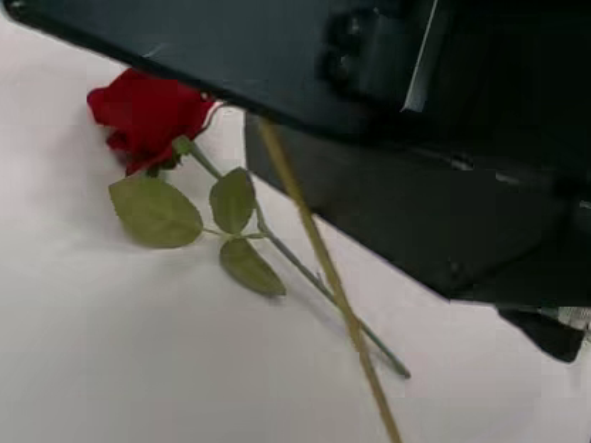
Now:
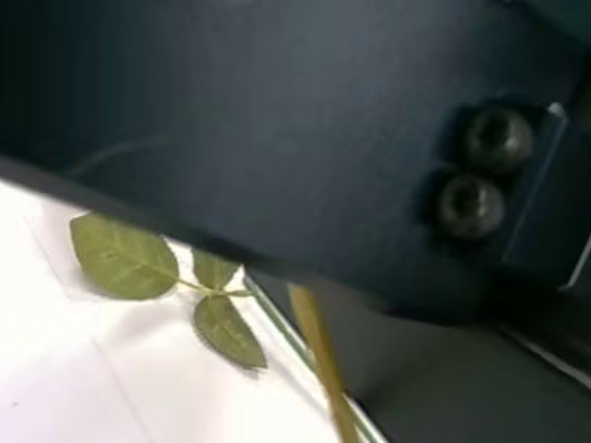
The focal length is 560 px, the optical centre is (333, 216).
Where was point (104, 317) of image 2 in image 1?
[146, 262]
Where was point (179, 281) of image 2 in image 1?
[204, 230]
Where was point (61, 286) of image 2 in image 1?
[109, 240]
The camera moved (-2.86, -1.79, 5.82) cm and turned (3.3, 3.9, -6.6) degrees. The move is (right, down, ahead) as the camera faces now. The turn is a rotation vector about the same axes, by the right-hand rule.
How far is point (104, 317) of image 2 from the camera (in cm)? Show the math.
In image 1: (146, 262)
Lens distortion: small
Without the rotation = (146, 262) rotated by (-3.3, -3.9, 6.6) degrees = (95, 271)
Shift in y = 271 - 317 = -46 px
Pixels from centre = 271 - 216 = 55 px
Depth = (focal length * move down - pixels from centre * move ahead) / shift = (560 * (-1.79) - 55 * 5.82) / (-46) = (-1002.4 - 320.1) / (-46) = -1322.5 / (-46) = 28.8 cm
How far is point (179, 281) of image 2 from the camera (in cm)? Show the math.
In image 1: (204, 230)
Lens distortion: small
Without the rotation = (204, 230) rotated by (-3.3, -3.9, 6.6) degrees = (160, 245)
Shift in y = 245 - 281 = -36 px
Pixels from centre = 245 - 216 = 29 px
Depth = (focal length * move down - pixels from centre * move ahead) / shift = (560 * (-1.79) - 29 * 5.82) / (-36) = (-1002.4 - 168.78) / (-36) = -1171.18 / (-36) = 32.5 cm
